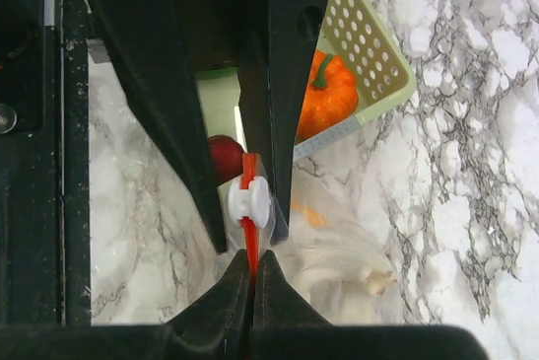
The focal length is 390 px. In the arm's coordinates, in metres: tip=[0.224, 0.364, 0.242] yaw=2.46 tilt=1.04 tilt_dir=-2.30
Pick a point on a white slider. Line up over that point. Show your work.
White slider: pixel (250, 201)
Going straight down, the gripper lands at: (245, 267)
Error right in the picture ≈ -0.003 m
Error up in the picture ≈ 0.017 m
Picture right, in the arm's axes = (cos(yaw), sin(yaw)) = (cos(2.46), sin(2.46)) = (-0.777, 0.630)
Picture up, in the arm's axes = (-sin(yaw), cos(yaw)) = (-0.630, -0.777)
Move = error right × picture right + error up × picture up = -0.003 × (-0.777, 0.630) + 0.017 × (-0.630, -0.777) = (-0.008, -0.015) m
Target = tip + move = (0.224, 0.364) + (-0.008, -0.015) = (0.216, 0.349) m
Length of the move = √((-0.008)² + (-0.015)²) = 0.017 m
Lined up before the move (within 0.02 m)? 0.017 < 0.02, so yes
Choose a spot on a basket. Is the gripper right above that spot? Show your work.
Basket: pixel (374, 52)
Going straight down, the gripper lands at: (245, 267)
Error right in the picture ≈ 0.111 m
Error up in the picture ≈ 0.185 m
Picture right, in the arm's axes = (cos(yaw), sin(yaw)) = (cos(2.46), sin(2.46)) = (-0.777, 0.630)
Picture up, in the arm's axes = (-sin(yaw), cos(yaw)) = (-0.630, -0.777)
Move = error right × picture right + error up × picture up = 0.111 × (-0.777, 0.630) + 0.185 × (-0.630, -0.777) = (-0.203, -0.074) m
Target = tip + move = (0.224, 0.364) + (-0.203, -0.074) = (0.021, 0.290) m
Length of the move = √((-0.203)² + (-0.074)²) = 0.216 m
Lined up (within 0.02 m)? 0.216 ≥ 0.02, so no
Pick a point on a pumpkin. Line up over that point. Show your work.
Pumpkin: pixel (328, 92)
Going straight down, the gripper lands at: (245, 267)
Error right in the picture ≈ 0.071 m
Error up in the picture ≈ 0.152 m
Picture right, in the arm's axes = (cos(yaw), sin(yaw)) = (cos(2.46), sin(2.46)) = (-0.777, 0.630)
Picture up, in the arm's axes = (-sin(yaw), cos(yaw)) = (-0.630, -0.777)
Move = error right × picture right + error up × picture up = 0.071 × (-0.777, 0.630) + 0.152 × (-0.630, -0.777) = (-0.151, -0.073) m
Target = tip + move = (0.224, 0.364) + (-0.151, -0.073) = (0.073, 0.291) m
Length of the move = √((-0.151)² + (-0.073)²) = 0.168 m
Lined up before the move (within 0.02 m)? 0.168 ≥ 0.02, so no
